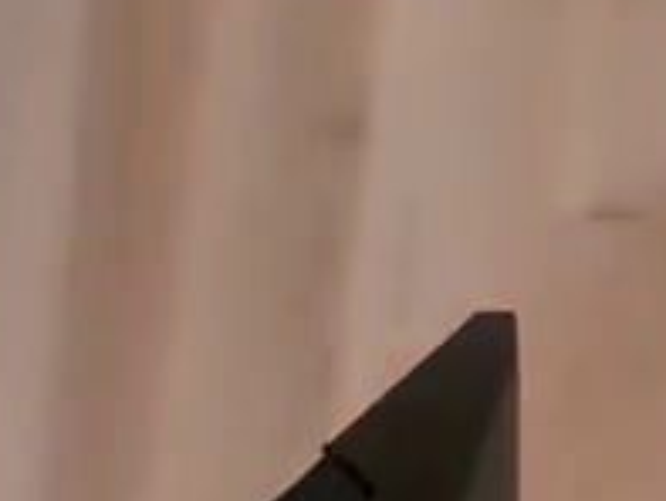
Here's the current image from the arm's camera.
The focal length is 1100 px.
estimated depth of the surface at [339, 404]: 26.9 cm
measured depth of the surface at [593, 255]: 25.9 cm
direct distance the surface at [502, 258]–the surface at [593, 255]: 2.2 cm
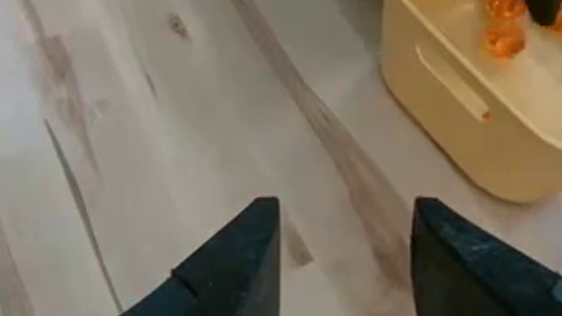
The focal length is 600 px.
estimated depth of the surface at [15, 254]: 27.0 cm
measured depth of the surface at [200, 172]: 29.5 cm
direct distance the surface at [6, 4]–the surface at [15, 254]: 14.9 cm
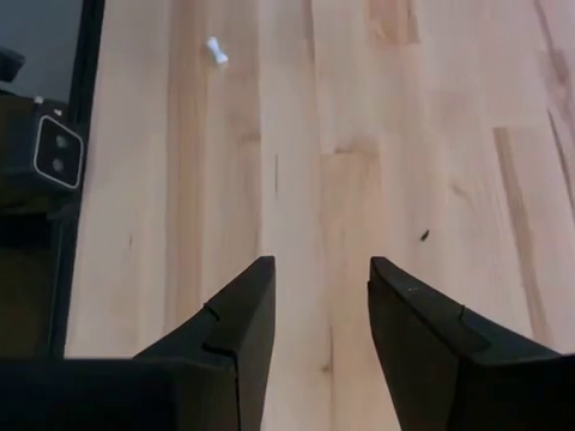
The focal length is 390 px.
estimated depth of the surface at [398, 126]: 29.8 cm
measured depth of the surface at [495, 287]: 26.1 cm
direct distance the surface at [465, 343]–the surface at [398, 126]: 25.8 cm
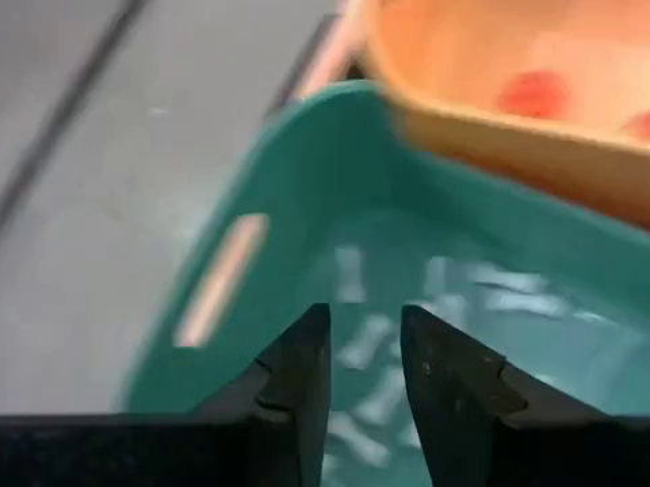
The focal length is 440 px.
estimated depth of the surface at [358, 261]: 19.0 cm
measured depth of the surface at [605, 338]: 16.7 cm
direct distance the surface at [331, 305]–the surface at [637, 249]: 11.1 cm
